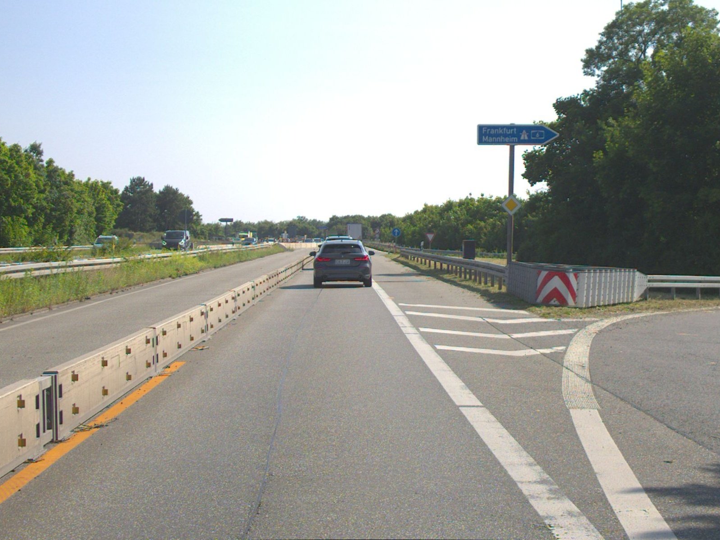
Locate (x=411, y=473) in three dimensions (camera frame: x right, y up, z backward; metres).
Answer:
(0.35, -1.34, -10.23)

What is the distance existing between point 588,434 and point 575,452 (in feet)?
3.13

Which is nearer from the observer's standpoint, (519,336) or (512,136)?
(519,336)

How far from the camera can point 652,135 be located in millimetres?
58763

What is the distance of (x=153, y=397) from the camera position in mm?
15233

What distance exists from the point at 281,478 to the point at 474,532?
195cm

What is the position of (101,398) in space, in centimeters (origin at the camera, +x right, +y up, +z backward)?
(-217, -108, -1295)

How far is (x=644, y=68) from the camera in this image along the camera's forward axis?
69.3m

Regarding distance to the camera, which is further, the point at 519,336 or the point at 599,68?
the point at 599,68

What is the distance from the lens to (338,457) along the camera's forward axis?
35.9 ft

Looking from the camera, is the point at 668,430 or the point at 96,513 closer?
the point at 96,513

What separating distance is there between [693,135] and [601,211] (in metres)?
10.3

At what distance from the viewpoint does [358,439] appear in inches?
468

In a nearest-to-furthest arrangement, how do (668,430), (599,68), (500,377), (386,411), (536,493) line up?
(536,493) < (668,430) < (386,411) < (500,377) < (599,68)

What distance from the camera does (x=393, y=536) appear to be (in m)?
8.08

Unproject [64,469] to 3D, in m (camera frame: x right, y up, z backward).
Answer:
(-1.99, -1.33, -10.37)

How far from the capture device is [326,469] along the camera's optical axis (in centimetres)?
1046

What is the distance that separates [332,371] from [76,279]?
2042 cm

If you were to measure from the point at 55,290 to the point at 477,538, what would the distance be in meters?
27.3

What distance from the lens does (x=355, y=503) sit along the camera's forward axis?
29.6 feet

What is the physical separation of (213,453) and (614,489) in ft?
9.90

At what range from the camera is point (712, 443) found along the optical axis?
39.0 feet

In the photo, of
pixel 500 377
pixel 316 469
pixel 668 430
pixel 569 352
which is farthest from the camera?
pixel 569 352
